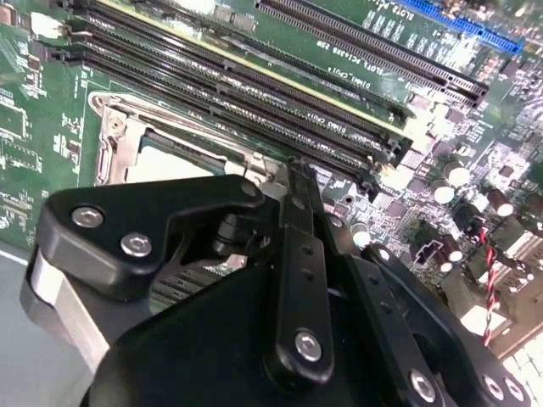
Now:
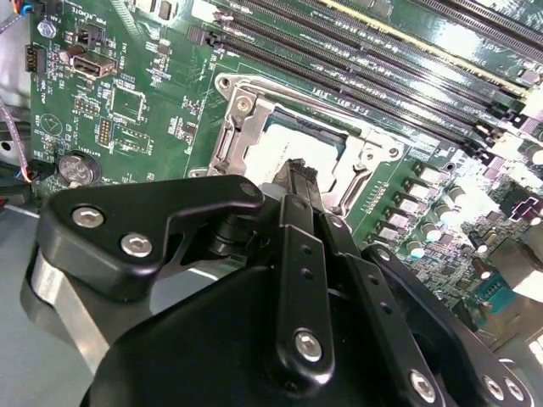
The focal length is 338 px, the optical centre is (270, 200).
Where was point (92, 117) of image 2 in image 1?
out of view
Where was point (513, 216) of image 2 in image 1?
[418, 260]
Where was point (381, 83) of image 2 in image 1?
[255, 106]
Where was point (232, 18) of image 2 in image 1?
[90, 33]
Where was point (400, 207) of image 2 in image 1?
hidden
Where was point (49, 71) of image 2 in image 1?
out of view
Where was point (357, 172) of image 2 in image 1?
hidden
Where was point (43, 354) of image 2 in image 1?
out of view
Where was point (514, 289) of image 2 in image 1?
hidden
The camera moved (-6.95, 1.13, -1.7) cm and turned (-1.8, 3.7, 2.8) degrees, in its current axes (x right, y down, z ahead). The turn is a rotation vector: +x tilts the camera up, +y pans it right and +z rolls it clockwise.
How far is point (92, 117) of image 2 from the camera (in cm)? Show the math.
Match in image 1: out of view, so can't triangulate
Depth by eye ~ 18.1 cm
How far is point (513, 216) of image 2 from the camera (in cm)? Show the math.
Match in image 1: (418, 260)
Lens distortion: small
Without the rotation = (418, 260) rotated by (1.8, -3.7, -2.8) degrees = (394, 241)
Disparity in x = 394 - 513 = -119 px
Pixels from centre = 394 - 270 = 124 px
Depth = (focal length * move right - pixels from centre * move ahead) / disparity = (338 * (-6.95) - 124 * (-1.7)) / (-119) = (-2349.1 - (-210.8)) / (-119) = -2138.3 / (-119) = 18.0 cm
